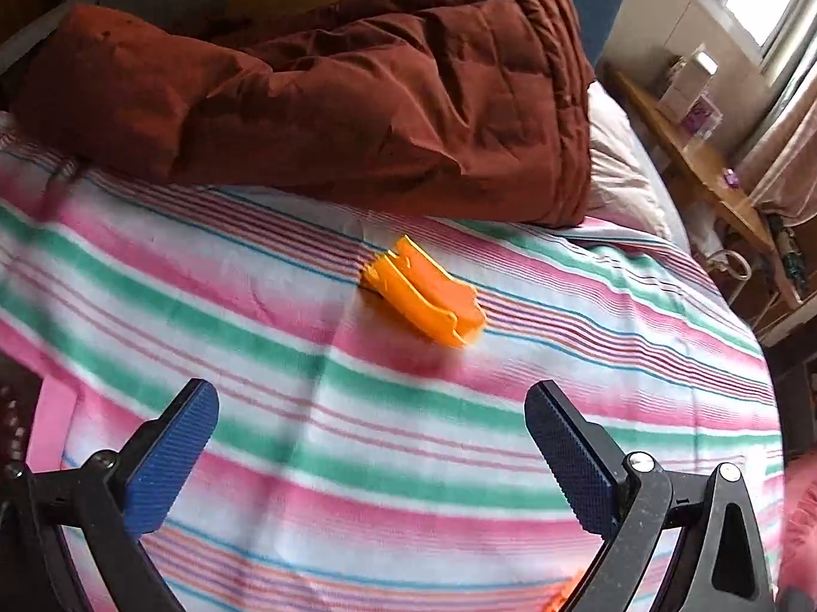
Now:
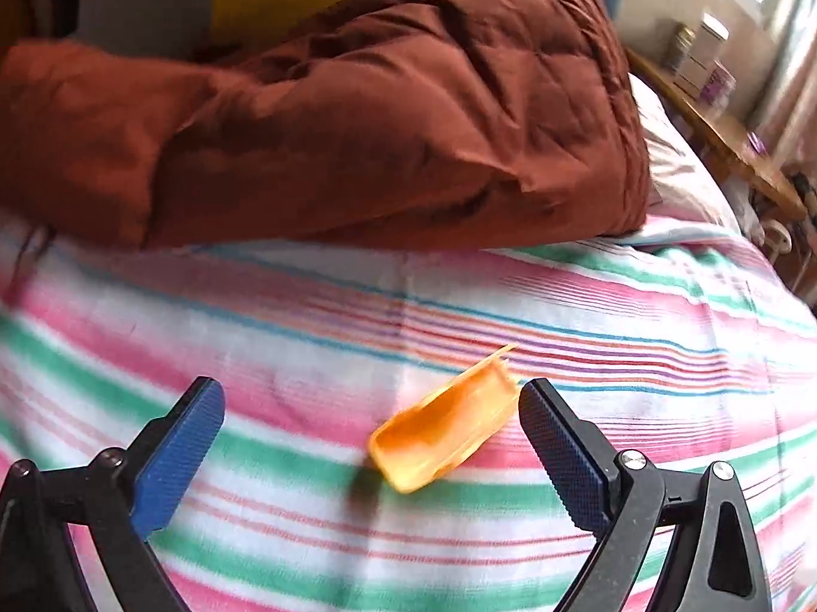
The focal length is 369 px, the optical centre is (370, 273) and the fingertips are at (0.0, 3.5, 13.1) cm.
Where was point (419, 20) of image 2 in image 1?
[407, 30]
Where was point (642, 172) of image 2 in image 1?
[579, 176]
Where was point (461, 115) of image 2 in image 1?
[421, 112]
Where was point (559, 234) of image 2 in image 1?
[490, 213]
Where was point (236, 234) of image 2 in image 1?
[240, 179]
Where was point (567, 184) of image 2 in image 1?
[499, 174]
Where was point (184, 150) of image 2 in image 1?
[210, 112]
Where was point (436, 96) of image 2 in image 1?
[404, 95]
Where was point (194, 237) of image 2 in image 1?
[209, 177]
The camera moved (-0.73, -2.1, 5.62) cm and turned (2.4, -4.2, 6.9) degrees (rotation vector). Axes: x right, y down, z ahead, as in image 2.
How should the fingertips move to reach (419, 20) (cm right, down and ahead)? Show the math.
In image 1: (407, 30)
Lens distortion: too large to triangulate
Depth by eye: about 20.8 cm
Right of the camera: about 3.4 cm
Down from the camera: about -17.3 cm
From the fingertips = (right, down, depth) - fingertips = (3.4, -17.3, 20.8) - (0.0, 3.5, 13.1) = (3.4, -20.8, 7.7) cm
Would closing now pinch that exact spot? no
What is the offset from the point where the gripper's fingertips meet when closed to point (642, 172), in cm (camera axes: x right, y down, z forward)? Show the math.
In image 1: (579, 176)
Lens distortion: too large to triangulate
Depth by eye: about 20.3 cm
Right of the camera: about 19.5 cm
Down from the camera: about -7.2 cm
From the fingertips = (right, down, depth) - fingertips = (19.5, -7.2, 20.3) - (0.0, 3.5, 13.1) = (19.5, -10.7, 7.2) cm
Would closing now pinch that exact spot? no
